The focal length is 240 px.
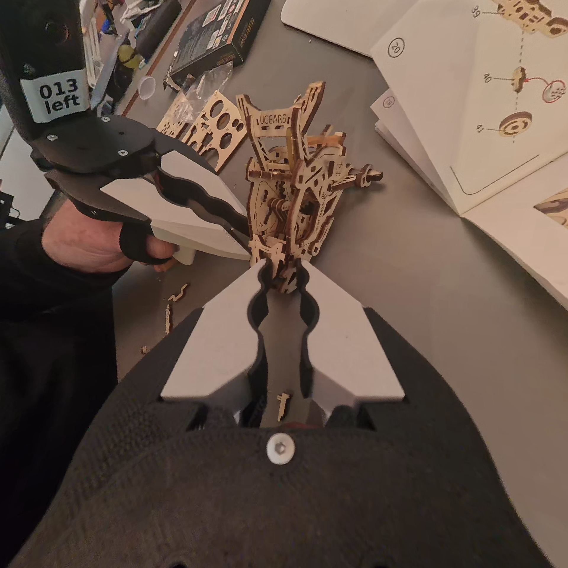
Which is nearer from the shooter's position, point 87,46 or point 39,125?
point 39,125

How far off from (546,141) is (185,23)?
25.98 inches

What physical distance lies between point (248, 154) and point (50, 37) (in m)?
0.14

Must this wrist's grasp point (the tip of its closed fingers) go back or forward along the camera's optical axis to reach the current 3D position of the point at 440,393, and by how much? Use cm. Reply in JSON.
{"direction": "back", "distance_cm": 8.8}

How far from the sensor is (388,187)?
149 mm

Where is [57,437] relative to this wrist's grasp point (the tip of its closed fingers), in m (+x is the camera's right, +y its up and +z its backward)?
(-0.221, -0.164, -0.080)

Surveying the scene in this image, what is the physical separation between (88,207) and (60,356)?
207 mm

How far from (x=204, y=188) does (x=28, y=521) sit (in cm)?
32.8

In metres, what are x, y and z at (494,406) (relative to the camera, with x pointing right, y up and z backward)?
(0.087, -0.051, -0.098)

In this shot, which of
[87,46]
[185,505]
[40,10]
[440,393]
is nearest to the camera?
[185,505]

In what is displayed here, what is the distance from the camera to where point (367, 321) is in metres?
0.09

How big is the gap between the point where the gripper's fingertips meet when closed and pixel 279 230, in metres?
0.02

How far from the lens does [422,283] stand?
125 mm

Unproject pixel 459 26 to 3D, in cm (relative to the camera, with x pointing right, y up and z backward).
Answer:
(6.8, 10.0, -9.3)

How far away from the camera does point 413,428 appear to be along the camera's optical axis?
0.06 m

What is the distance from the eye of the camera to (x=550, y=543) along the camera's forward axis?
3.24 inches

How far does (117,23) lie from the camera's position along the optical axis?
973 mm

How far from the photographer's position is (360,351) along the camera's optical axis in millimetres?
76

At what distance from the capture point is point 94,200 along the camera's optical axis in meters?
0.15

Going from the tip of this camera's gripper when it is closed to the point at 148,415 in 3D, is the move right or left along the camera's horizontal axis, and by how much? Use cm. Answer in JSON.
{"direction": "left", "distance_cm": 3.4}

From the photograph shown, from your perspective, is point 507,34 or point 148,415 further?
point 507,34

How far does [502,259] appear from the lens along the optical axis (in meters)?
0.11

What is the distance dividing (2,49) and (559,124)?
0.26 meters

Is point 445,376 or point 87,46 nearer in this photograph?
point 445,376

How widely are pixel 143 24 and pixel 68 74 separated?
661mm

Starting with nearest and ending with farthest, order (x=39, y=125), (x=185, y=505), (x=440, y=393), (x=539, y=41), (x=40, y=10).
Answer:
(x=185, y=505), (x=440, y=393), (x=539, y=41), (x=40, y=10), (x=39, y=125)

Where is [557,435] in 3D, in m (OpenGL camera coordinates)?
(0.100, -0.055, -0.087)
